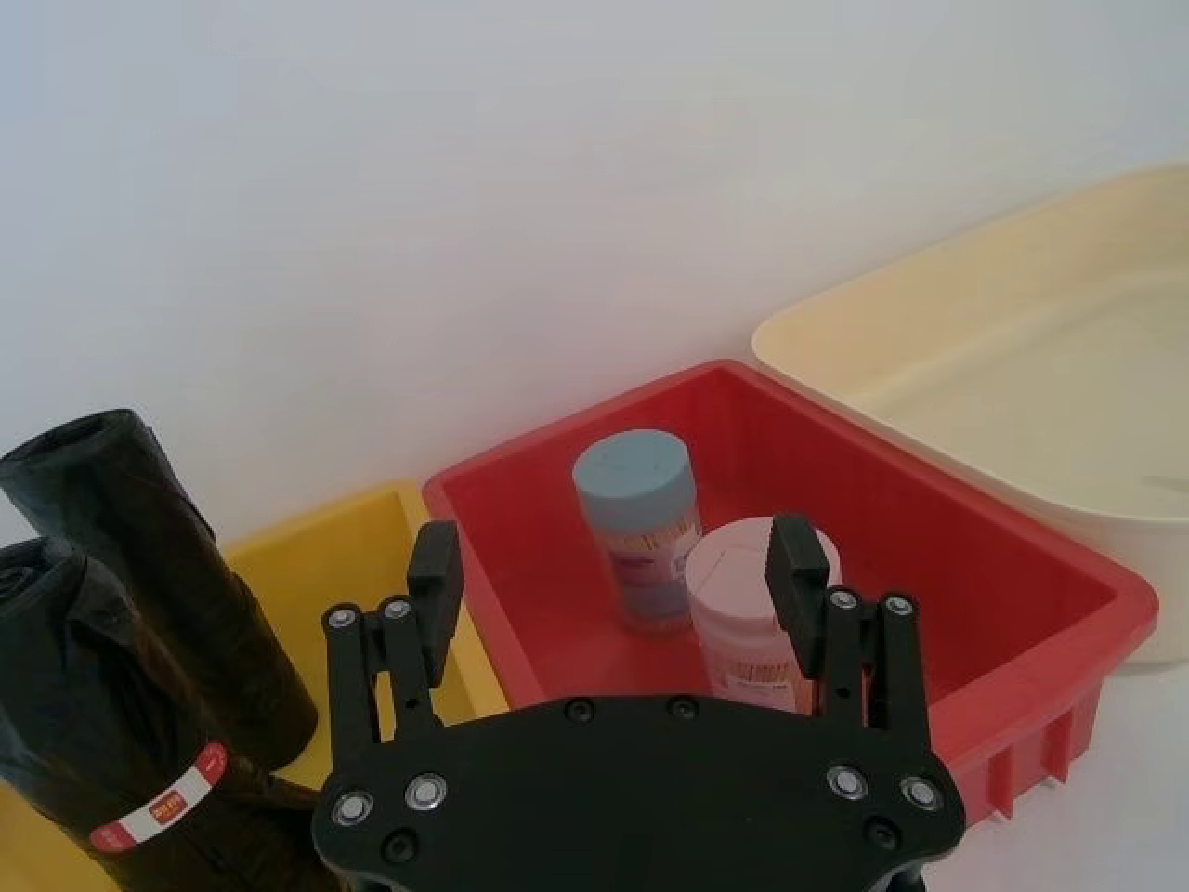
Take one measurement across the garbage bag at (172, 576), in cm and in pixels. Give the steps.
Actual size ≈ 16.3 cm
Edges: (51, 430), (308, 738)
Size in pixels = √((308 − 51)² + (738 − 430)²) = 401 px
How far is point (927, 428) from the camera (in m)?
0.415
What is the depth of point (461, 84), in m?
0.334
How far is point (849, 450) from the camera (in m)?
0.314
